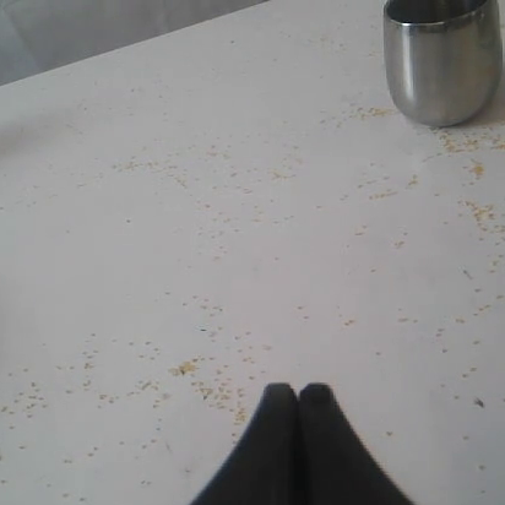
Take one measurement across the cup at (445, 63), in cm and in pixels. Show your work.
Actual size ≈ 7.2 cm
Edge pixels: (385, 63), (501, 63)
Size in the image = 501 − 385 = 116 px
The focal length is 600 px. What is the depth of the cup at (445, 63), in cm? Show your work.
Distance = focal length × actual size ÷ size in the image = 600 × 7.2 ÷ 116 = 37.2 cm
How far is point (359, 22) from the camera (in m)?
0.562
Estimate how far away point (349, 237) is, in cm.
35.1
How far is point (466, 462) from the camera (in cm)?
23.6
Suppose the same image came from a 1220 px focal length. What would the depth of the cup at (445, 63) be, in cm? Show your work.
Distance = focal length × actual size ÷ size in the image = 1220 × 7.2 ÷ 116 = 75.7 cm
